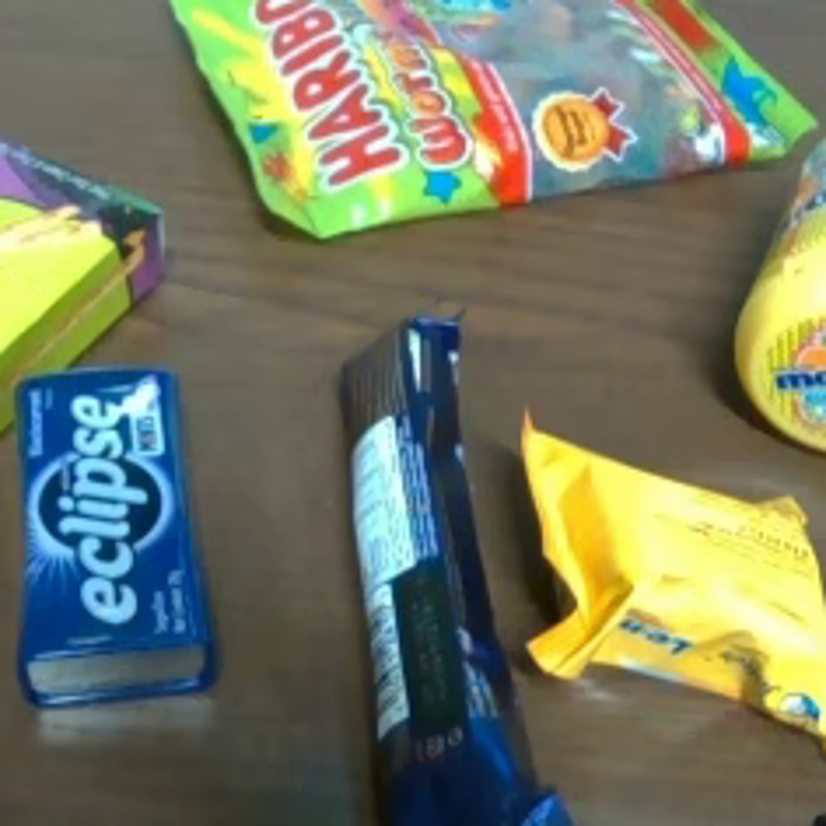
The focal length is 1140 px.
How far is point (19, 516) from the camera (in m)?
0.273
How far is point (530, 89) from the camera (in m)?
0.357
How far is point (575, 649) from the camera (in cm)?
22.6
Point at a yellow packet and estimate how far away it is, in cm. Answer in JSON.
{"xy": [680, 561], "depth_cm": 22.4}
